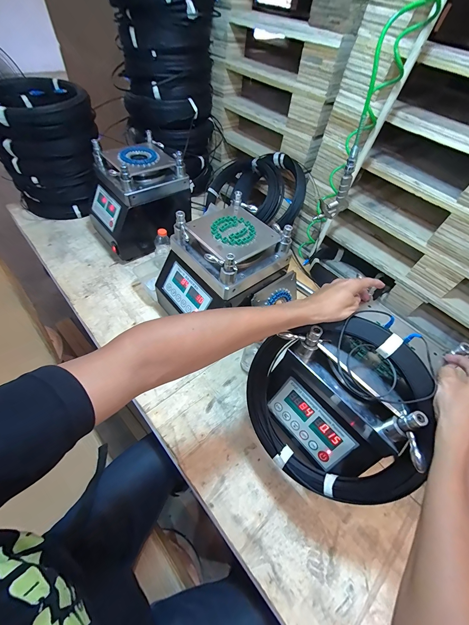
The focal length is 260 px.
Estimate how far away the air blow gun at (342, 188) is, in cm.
64.7
